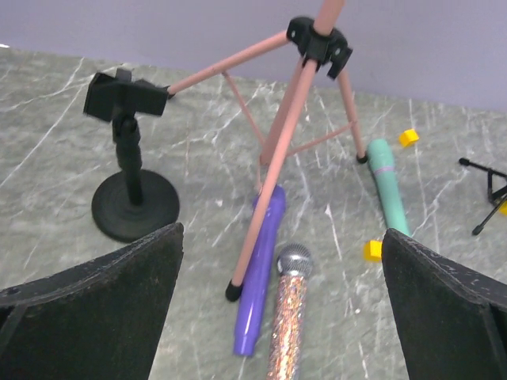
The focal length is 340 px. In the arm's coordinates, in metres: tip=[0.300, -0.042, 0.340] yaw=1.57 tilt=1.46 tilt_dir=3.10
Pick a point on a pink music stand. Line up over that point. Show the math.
Pink music stand: at (318, 39)
Spot straight below the gripper: (203, 344)
Gap right in the image ≈ 0.045 m
Gap up in the image ≈ 0.239 m
Image right, in the arm's axes = (cos(yaw), sin(yaw)) = (cos(1.57), sin(1.57)) = (0.001, 1.000)
Image up, in the arm's axes = (-sin(yaw), cos(yaw)) = (-1.000, 0.001)
Move = gap right × image right + gap up × image up = 0.045 × (0.001, 1.000) + 0.239 × (-1.000, 0.001) = (-0.239, 0.045) m
New position = tip + move = (0.300, -0.042) + (-0.239, 0.045) = (0.061, 0.003) m
Length of the move = √((-0.239)² + 0.045²) = 0.243 m
Lined up already (within 0.02 m)? 0.243 ≥ 0.02, so no
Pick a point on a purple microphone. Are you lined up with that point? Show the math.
Purple microphone: at (257, 276)
Spot straight below the gripper: (203, 344)
Gap right in the image ≈ 0.055 m
Gap up in the image ≈ 0.081 m
Image right, in the arm's axes = (cos(yaw), sin(yaw)) = (cos(1.57), sin(1.57)) = (0.001, 1.000)
Image up, in the arm's axes = (-sin(yaw), cos(yaw)) = (-1.000, 0.001)
Move = gap right × image right + gap up × image up = 0.055 × (0.001, 1.000) + 0.081 × (-1.000, 0.001) = (-0.081, 0.055) m
New position = tip + move = (0.300, -0.042) + (-0.081, 0.055) = (0.219, 0.013) m
Length of the move = √((-0.081)² + 0.055²) = 0.098 m
Lined up (within 0.02 m)? 0.098 ≥ 0.02, so no
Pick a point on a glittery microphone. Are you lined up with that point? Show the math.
Glittery microphone: at (295, 260)
Spot straight below the gripper: (203, 344)
Gap right in the image ≈ 0.100 m
Gap up in the image ≈ 0.103 m
Image right, in the arm's axes = (cos(yaw), sin(yaw)) = (cos(1.57), sin(1.57)) = (0.001, 1.000)
Image up, in the arm's axes = (-sin(yaw), cos(yaw)) = (-1.000, 0.001)
Move = gap right × image right + gap up × image up = 0.100 × (0.001, 1.000) + 0.103 × (-1.000, 0.001) = (-0.103, 0.100) m
New position = tip + move = (0.300, -0.042) + (-0.103, 0.100) = (0.197, 0.058) m
Length of the move = √((-0.103)² + 0.100²) = 0.144 m
Lined up (within 0.02 m)? 0.144 ≥ 0.02, so no
